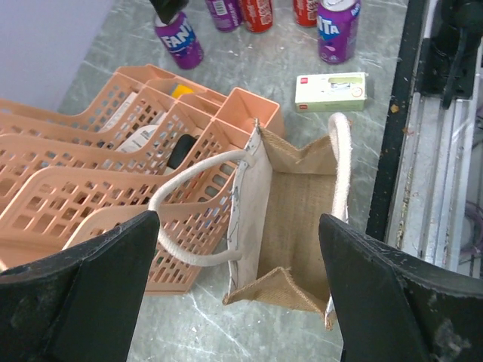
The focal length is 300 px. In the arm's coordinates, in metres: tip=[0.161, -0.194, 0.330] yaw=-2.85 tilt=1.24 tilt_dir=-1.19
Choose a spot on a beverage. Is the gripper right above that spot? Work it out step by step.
Beverage: at (337, 19)
Where the gripper would land: (295, 269)
Error right in the picture ≈ 0.091 m
Error up in the picture ≈ 0.356 m
Picture right, in the arm's axes = (cos(yaw), sin(yaw)) = (cos(-2.85), sin(-2.85)) = (-0.958, -0.287)
Picture up, in the arm's axes = (-sin(yaw), cos(yaw)) = (0.287, -0.958)
Move = error right × picture right + error up × picture up = 0.091 × (-0.958, -0.287) + 0.356 × (0.287, -0.958) = (0.015, -0.367) m
Goal = tip + move = (0.161, -0.194) + (0.015, -0.367) = (0.176, -0.561) m
Length of the move = √(0.015² + (-0.367)²) = 0.367 m
Lined up (within 0.02 m)? 0.367 ≥ 0.02, so no
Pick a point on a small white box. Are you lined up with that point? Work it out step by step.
Small white box: at (334, 92)
Where the gripper would land: (295, 269)
Error right in the picture ≈ 0.081 m
Error up in the picture ≈ 0.273 m
Picture right, in the arm's axes = (cos(yaw), sin(yaw)) = (cos(-2.85), sin(-2.85)) = (-0.958, -0.287)
Picture up, in the arm's axes = (-sin(yaw), cos(yaw)) = (0.287, -0.958)
Move = error right × picture right + error up × picture up = 0.081 × (-0.958, -0.287) + 0.273 × (0.287, -0.958) = (0.001, -0.285) m
Goal = tip + move = (0.161, -0.194) + (0.001, -0.285) = (0.162, -0.479) m
Length of the move = √(0.001² + (-0.285)²) = 0.285 m
Lined up (within 0.02 m)? 0.285 ≥ 0.02, so no
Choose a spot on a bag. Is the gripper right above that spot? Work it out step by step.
Bag: at (285, 185)
Where the gripper would land: (295, 269)
Error right in the picture ≈ -0.010 m
Error up in the picture ≈ 0.131 m
Picture right, in the arm's axes = (cos(yaw), sin(yaw)) = (cos(-2.85), sin(-2.85)) = (-0.958, -0.287)
Picture up, in the arm's axes = (-sin(yaw), cos(yaw)) = (0.287, -0.958)
Move = error right × picture right + error up × picture up = -0.010 × (-0.958, -0.287) + 0.131 × (0.287, -0.958) = (0.047, -0.123) m
Goal = tip + move = (0.161, -0.194) + (0.047, -0.123) = (0.208, -0.317) m
Length of the move = √(0.047² + (-0.123)²) = 0.132 m
Lined up (within 0.02 m)? 0.132 ≥ 0.02, so no
